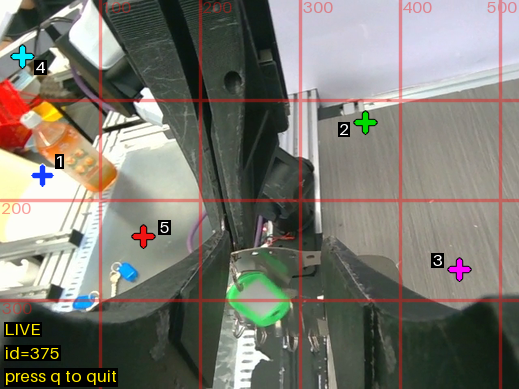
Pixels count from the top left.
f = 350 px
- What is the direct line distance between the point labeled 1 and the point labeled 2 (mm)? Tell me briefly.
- Around 1538 mm.
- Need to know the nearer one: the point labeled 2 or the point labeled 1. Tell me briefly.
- That would be the point labeled 2.
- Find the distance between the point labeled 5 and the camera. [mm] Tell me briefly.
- That's 687 mm.
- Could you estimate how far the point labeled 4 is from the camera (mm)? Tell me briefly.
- That's 603 mm.
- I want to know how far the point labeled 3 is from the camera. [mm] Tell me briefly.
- 443 mm from the camera.
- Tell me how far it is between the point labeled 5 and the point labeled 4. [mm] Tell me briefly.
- Approximately 361 mm.
